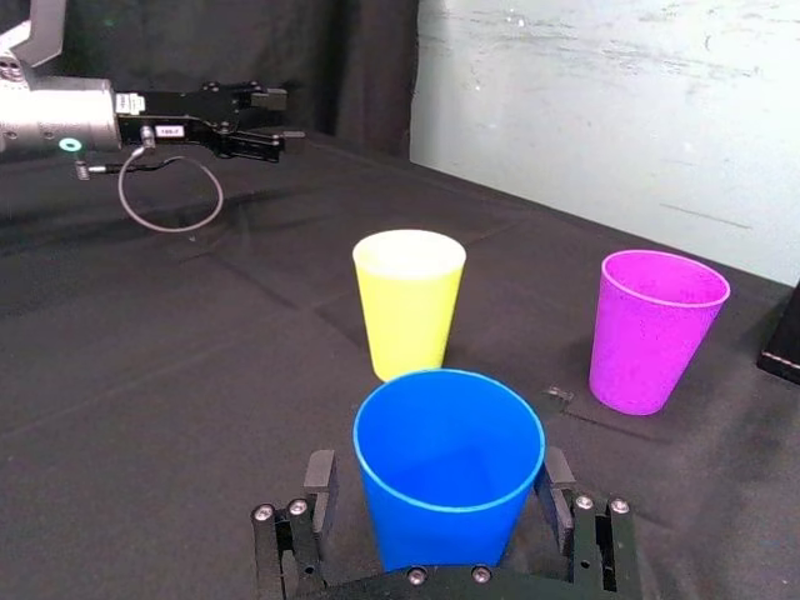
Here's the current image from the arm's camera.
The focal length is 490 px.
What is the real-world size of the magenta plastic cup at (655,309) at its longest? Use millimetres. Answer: about 94 mm
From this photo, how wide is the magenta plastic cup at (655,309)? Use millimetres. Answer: about 57 mm
